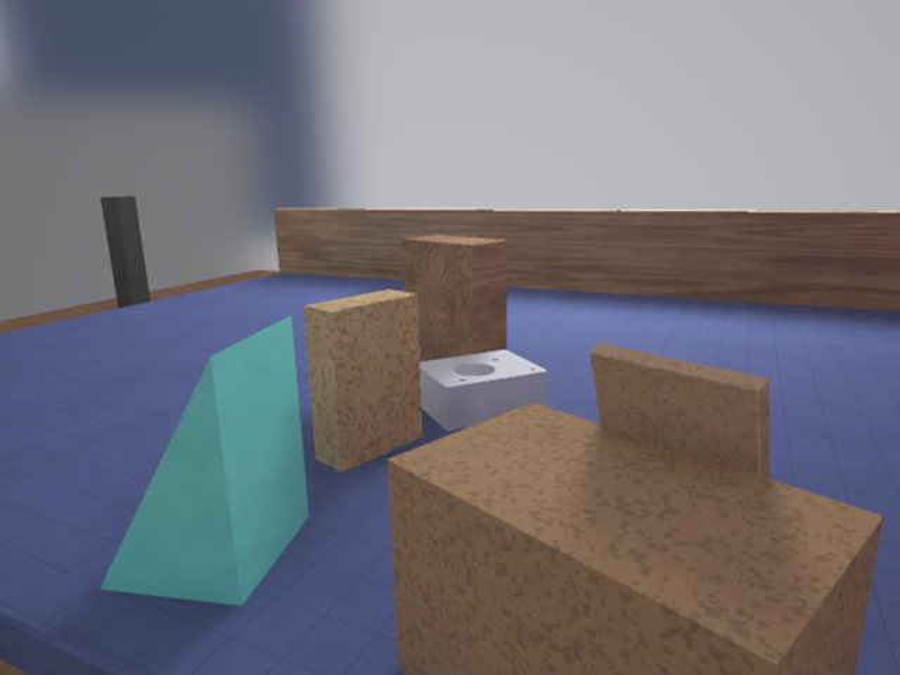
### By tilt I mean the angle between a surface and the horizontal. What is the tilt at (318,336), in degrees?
90°

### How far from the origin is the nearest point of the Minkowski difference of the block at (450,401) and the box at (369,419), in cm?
2.3 cm

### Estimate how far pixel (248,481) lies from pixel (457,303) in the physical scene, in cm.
30.9 cm

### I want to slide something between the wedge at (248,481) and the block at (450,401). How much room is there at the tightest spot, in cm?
14.7 cm

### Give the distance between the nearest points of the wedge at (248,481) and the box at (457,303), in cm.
24.1 cm

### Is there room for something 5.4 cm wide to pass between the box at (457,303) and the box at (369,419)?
yes

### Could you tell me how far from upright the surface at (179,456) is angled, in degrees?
0°

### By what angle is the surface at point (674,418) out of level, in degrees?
74°

